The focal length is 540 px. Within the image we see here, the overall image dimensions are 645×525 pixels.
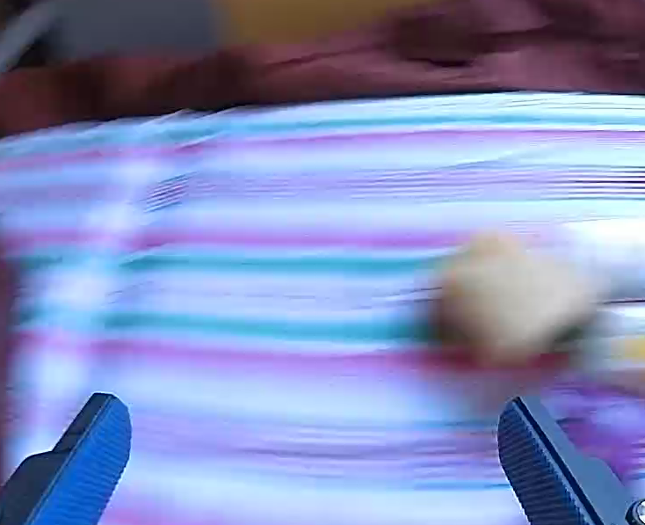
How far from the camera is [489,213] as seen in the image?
1.054 ft

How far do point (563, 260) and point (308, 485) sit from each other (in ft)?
0.540

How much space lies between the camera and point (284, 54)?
0.441m

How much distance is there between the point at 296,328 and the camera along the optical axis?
0.948 feet

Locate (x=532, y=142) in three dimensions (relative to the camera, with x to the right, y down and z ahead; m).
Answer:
(0.150, -0.085, 0.357)

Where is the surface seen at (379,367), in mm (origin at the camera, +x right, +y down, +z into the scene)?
(28, 52, 268)

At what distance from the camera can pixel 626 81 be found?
0.502 m

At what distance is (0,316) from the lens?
291 millimetres

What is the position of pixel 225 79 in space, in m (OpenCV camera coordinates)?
(-0.083, -0.156, 0.441)

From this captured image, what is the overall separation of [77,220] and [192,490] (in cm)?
23.5

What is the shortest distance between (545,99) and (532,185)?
103mm

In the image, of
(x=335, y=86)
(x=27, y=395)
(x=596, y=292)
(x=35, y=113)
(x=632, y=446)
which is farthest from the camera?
(x=35, y=113)

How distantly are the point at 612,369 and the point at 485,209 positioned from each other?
132mm

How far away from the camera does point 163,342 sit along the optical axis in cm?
29.5

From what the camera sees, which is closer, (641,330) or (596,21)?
(641,330)

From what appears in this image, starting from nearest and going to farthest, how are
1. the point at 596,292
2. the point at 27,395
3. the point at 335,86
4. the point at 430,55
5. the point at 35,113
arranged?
the point at 596,292 < the point at 27,395 < the point at 335,86 < the point at 430,55 < the point at 35,113

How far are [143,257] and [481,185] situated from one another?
225 millimetres

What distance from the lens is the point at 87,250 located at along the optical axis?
35.8 cm

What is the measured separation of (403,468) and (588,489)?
0.163 meters

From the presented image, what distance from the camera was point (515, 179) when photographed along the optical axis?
13.25 inches

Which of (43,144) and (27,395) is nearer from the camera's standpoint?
(27,395)

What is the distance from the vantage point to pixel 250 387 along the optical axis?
270 millimetres

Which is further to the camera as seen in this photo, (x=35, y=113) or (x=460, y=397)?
(x=35, y=113)
